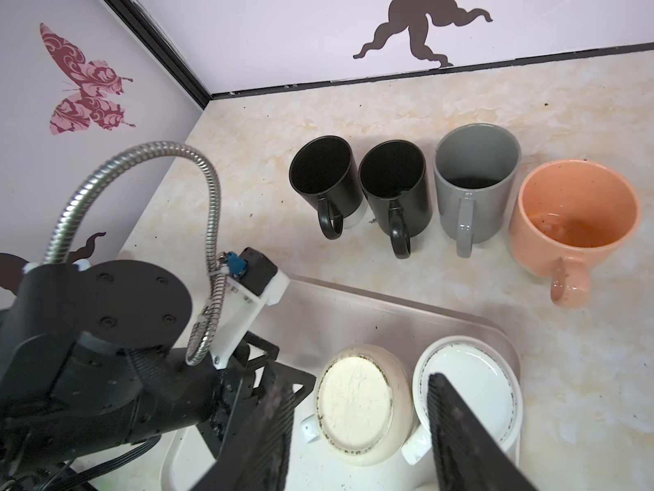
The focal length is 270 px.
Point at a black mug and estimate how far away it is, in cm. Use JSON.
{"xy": [393, 181], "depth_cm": 37.7}
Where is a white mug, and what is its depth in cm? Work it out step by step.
Position in the image: (363, 420)
Opposite edges: (316, 380), (411, 428)
Size in the image = sqrt((411 - 316)^2 + (428 - 380)^2) = 106 px
Actual size ≈ 8.7 cm
Depth = focal length * actual size / size in the image = 270 * 8.7 / 106 = 22.2 cm
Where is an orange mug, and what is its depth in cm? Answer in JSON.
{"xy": [576, 215], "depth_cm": 30.4}
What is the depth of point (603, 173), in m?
0.25
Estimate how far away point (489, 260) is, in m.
0.33
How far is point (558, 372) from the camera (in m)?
0.27
